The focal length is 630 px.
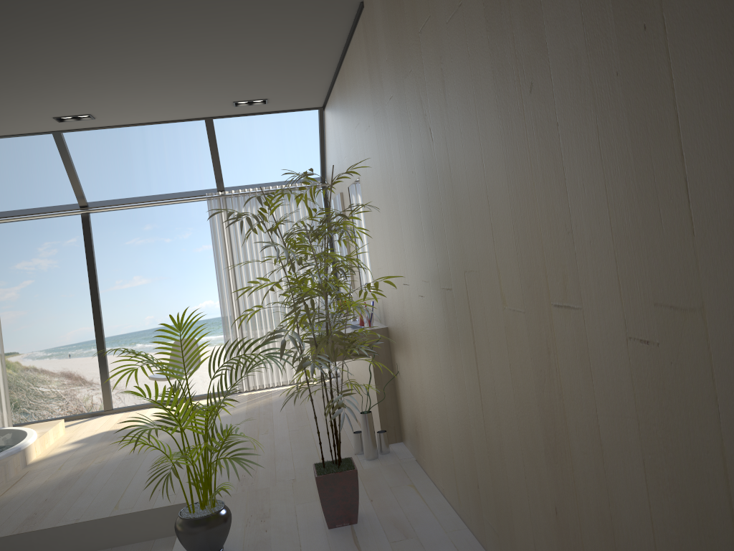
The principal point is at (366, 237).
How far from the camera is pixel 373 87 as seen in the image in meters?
3.74

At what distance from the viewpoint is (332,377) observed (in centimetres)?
677

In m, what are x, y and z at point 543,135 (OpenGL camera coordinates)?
(0.46, 0.27, -1.66)

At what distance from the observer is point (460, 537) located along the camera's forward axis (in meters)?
2.79

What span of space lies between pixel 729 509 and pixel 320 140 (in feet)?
18.5

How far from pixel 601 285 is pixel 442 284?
1349 mm

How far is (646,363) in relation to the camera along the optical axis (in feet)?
4.35

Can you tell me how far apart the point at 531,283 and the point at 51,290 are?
15.7 meters

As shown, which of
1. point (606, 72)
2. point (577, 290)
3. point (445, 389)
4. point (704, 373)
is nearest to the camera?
point (704, 373)

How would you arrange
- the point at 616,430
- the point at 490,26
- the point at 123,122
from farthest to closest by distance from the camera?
the point at 123,122 → the point at 490,26 → the point at 616,430

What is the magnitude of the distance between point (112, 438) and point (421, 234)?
379cm

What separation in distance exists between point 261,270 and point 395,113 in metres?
3.68

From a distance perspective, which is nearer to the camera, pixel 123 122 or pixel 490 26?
pixel 490 26

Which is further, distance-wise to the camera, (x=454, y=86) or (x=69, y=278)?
(x=69, y=278)

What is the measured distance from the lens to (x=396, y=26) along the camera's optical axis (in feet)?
9.99

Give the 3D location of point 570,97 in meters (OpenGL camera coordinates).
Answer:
(0.48, 0.33, -1.50)

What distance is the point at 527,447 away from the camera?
2.05 metres

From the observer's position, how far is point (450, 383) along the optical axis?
9.42ft

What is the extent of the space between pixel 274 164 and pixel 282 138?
744 mm

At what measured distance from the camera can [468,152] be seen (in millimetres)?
2255

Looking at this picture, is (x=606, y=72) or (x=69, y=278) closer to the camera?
(x=606, y=72)

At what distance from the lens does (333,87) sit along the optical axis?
5392 millimetres

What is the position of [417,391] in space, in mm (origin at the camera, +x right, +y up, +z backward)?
(285, -869, -3584)
